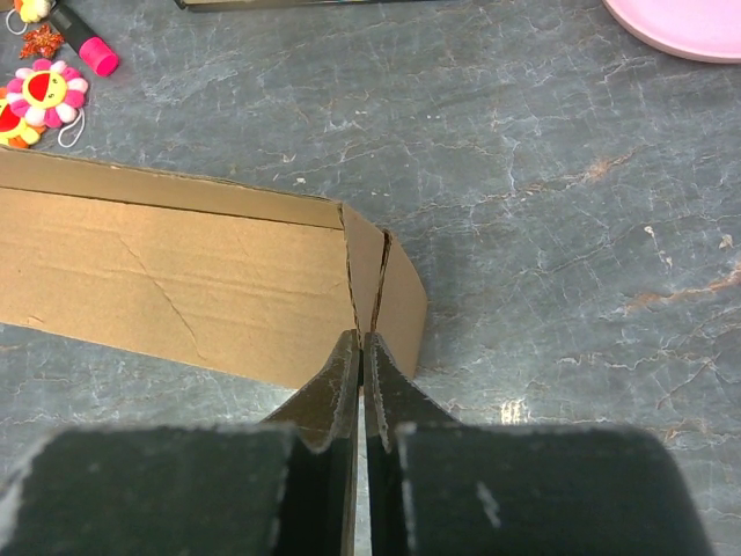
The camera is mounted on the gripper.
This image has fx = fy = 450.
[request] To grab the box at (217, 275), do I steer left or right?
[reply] Left
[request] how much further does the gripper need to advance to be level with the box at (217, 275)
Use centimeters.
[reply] 3.5 centimeters
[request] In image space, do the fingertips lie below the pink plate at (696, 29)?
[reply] Yep
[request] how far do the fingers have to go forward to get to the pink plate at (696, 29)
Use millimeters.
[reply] 269 millimeters
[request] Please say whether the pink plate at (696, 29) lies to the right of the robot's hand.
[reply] Yep
